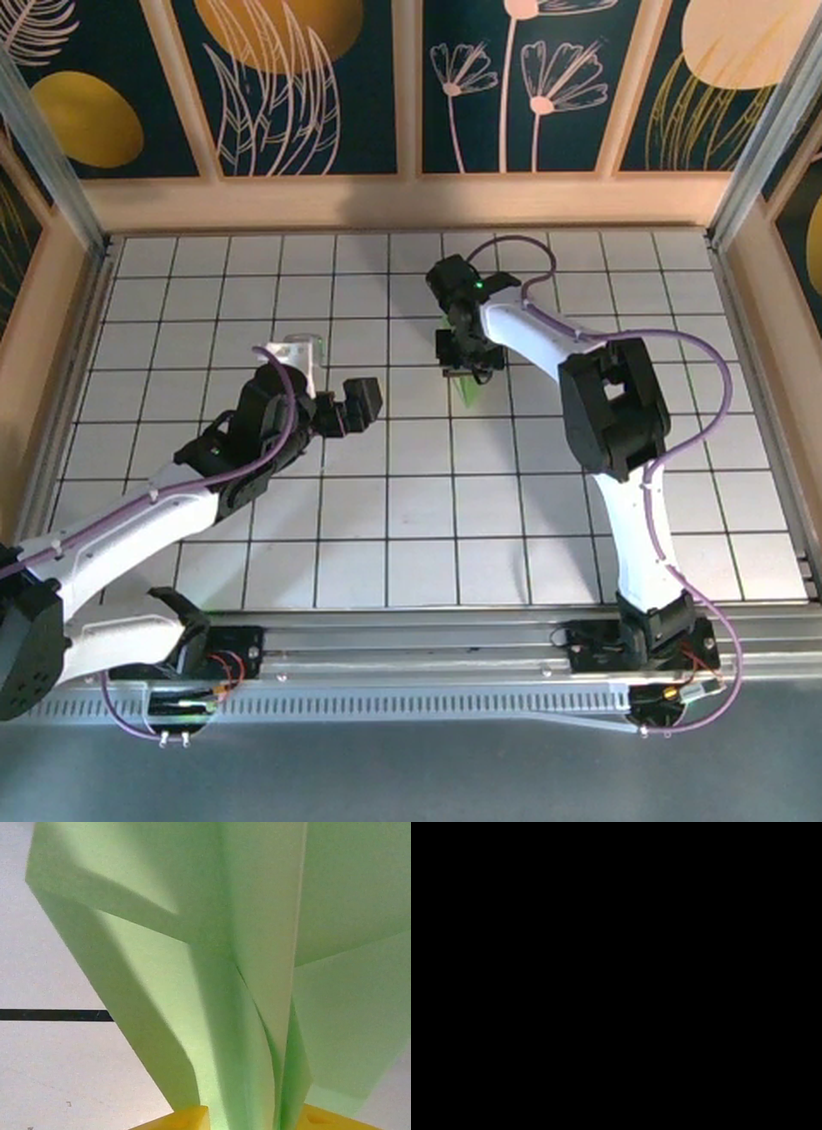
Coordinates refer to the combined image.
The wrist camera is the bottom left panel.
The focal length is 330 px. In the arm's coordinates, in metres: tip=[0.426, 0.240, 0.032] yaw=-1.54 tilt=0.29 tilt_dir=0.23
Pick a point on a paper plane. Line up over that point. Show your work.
Paper plane: at (247, 963)
Where the gripper would land: (246, 1113)
Offset right in the picture ≈ 0.000 m
Offset up in the picture ≈ 0.044 m
Picture right, in the arm's axes = (cos(yaw), sin(yaw)) = (cos(-1.54), sin(-1.54)) = (0.031, -1.000)
Picture up, in the arm's axes = (-sin(yaw), cos(yaw)) = (1.000, 0.031)
Move = offset right × picture right + offset up × picture up = 0.000 × (0.031, -1.000) + 0.044 × (1.000, 0.031) = (0.044, 0.001) m
Target = tip + move = (0.426, 0.240) + (0.044, 0.001) = (0.470, 0.241) m
Length of the move = √(0.044² + 0.001²) = 0.044 m
Lined up already (within 0.02 m)? 0.044 ≥ 0.02, so no
